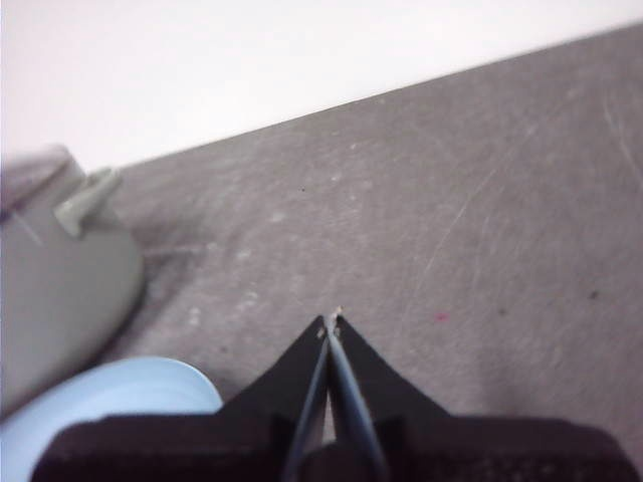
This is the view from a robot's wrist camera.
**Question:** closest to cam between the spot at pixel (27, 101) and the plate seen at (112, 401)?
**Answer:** plate seen at (112, 401)

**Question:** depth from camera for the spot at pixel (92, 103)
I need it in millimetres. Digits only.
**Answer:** 778

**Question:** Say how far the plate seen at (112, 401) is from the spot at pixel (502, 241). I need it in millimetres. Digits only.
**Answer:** 302

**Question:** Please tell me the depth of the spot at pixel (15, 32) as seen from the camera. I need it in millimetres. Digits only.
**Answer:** 713

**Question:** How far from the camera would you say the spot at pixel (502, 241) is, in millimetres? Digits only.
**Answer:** 337

